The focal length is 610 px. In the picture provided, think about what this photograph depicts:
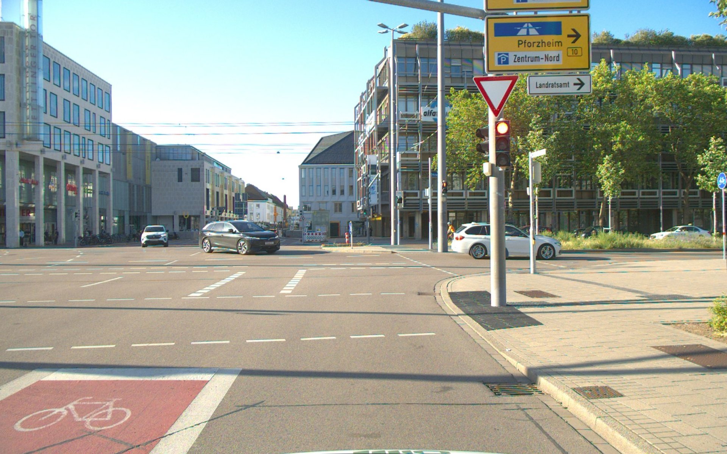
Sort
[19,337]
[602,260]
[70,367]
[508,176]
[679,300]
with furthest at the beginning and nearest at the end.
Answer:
1. [508,176]
2. [602,260]
3. [679,300]
4. [19,337]
5. [70,367]

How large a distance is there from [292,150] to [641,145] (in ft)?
119

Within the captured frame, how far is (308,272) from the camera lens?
62.1 ft

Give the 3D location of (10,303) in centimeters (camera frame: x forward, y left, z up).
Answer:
(1150, 675, -144)

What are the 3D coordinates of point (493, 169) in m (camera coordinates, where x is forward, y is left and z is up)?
(63.57, -12.91, 5.31)

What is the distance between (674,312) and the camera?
9612 mm

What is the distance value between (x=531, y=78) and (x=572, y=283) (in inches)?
225

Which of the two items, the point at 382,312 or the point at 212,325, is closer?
the point at 212,325

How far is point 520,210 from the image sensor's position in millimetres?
71809

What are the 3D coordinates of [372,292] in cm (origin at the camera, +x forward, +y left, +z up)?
(1346, -7, -146)

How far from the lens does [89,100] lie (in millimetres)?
78490

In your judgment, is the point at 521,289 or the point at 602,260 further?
the point at 602,260

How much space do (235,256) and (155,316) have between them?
1755cm

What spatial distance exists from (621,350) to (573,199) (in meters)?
64.3

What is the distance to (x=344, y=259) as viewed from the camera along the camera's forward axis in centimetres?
2490

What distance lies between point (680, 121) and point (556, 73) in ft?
219

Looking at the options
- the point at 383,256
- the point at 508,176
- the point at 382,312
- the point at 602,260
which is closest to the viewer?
the point at 382,312

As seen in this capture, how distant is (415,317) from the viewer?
1000cm

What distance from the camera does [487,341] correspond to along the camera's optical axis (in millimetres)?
8114

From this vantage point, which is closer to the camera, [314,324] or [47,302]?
[314,324]

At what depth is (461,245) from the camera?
25.6 metres

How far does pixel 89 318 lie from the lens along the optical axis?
31.9 feet

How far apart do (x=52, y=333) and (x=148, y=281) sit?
26.2 feet
